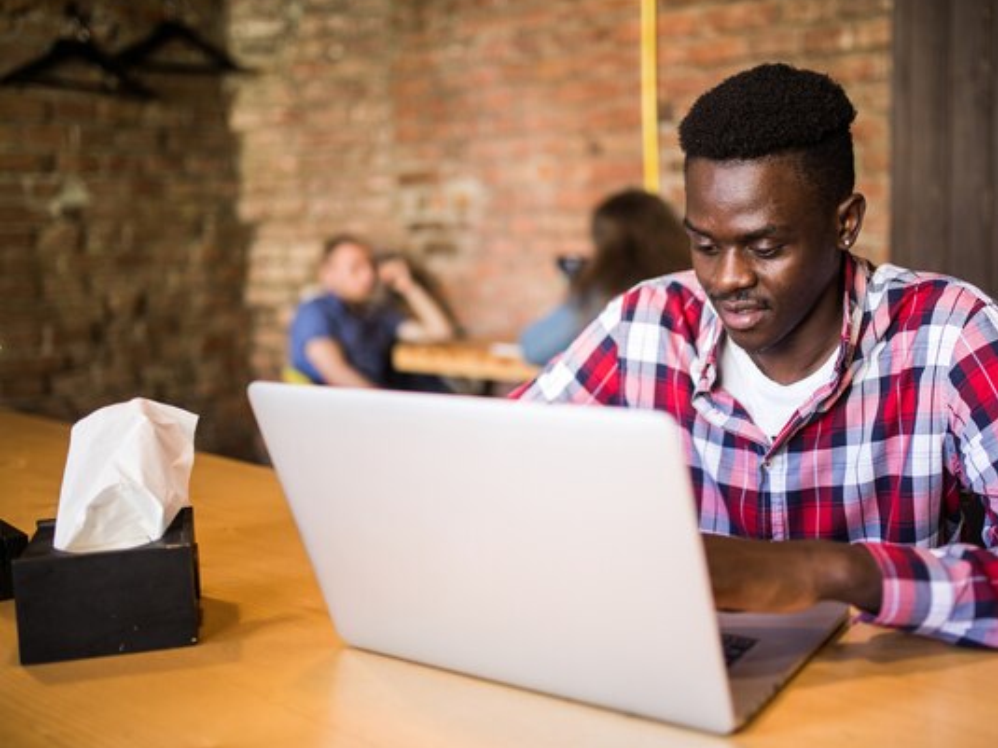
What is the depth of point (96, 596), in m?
1.096
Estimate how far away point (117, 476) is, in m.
1.131
